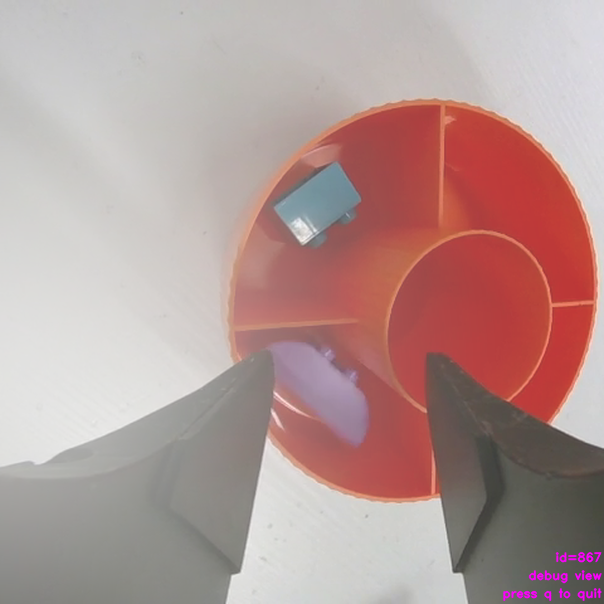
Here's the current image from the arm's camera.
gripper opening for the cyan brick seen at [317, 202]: 1.9 centimeters.
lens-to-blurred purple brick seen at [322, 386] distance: 20.1 centimeters.
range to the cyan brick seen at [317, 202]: 18.9 centimeters.
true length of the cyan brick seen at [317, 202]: 3.0 centimeters.
